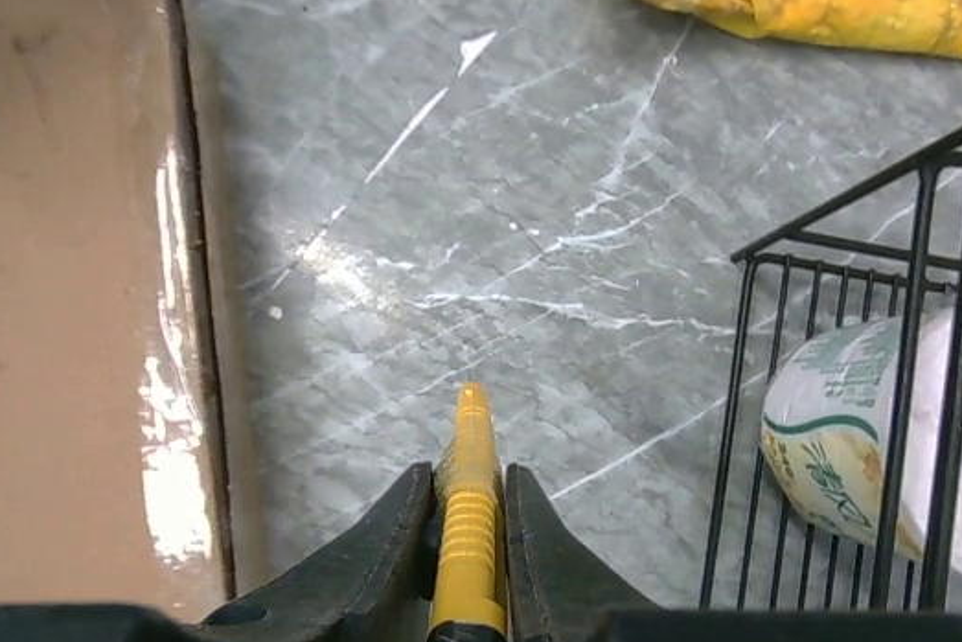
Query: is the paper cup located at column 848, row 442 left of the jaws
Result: No
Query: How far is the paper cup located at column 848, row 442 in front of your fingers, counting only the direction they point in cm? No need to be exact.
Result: Close to 8 cm.
